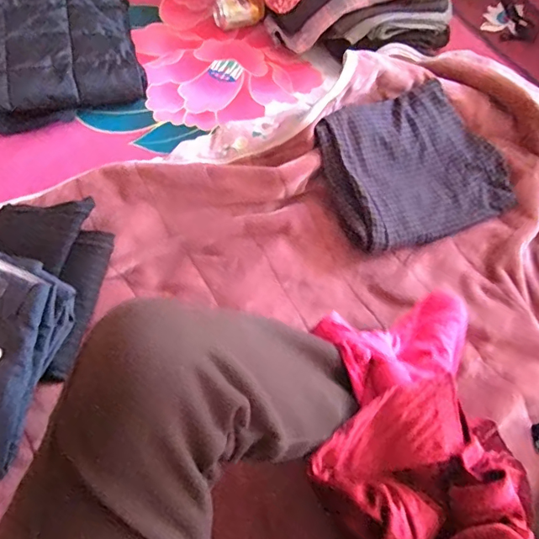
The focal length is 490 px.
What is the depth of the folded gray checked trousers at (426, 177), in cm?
78.0
